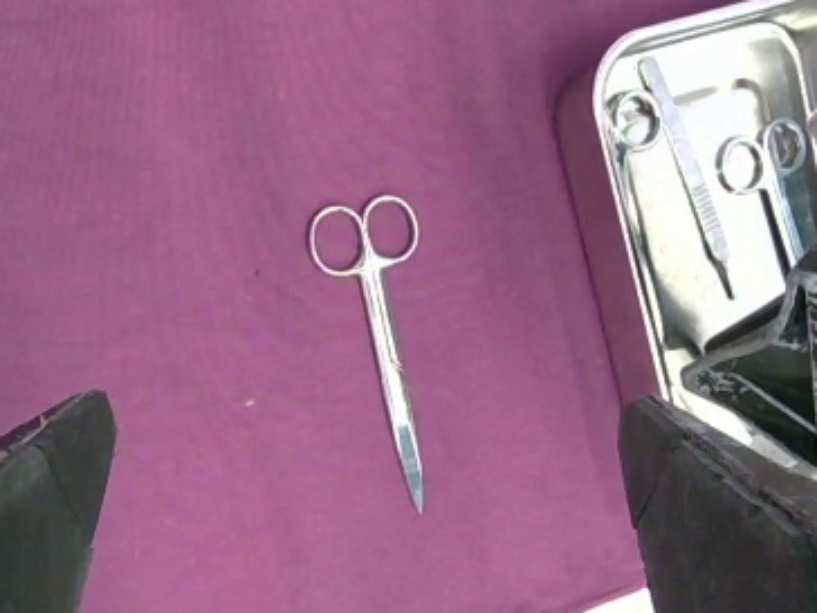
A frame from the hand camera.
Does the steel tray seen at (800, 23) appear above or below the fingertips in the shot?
above
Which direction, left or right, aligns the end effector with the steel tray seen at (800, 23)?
right
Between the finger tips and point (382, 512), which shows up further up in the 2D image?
the finger tips
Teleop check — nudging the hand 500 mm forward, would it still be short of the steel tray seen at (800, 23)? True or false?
false
